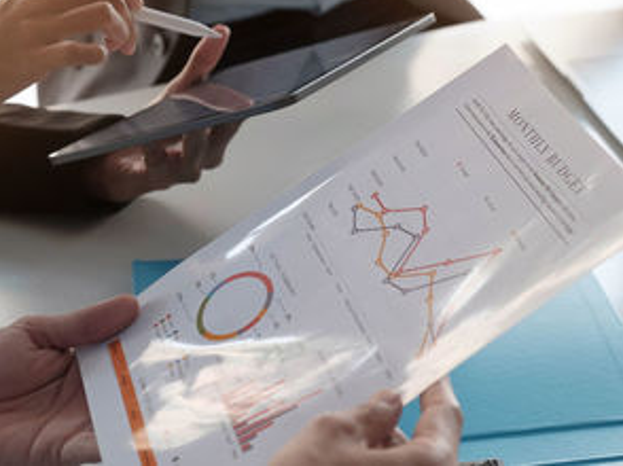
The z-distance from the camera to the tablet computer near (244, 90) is 100.7 cm.
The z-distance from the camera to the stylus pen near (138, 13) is 100.6 cm.
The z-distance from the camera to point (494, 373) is 90.2 cm.
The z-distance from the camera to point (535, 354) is 91.4 cm.
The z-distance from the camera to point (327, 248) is 85.1 cm.
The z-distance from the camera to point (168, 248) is 101.7 cm.
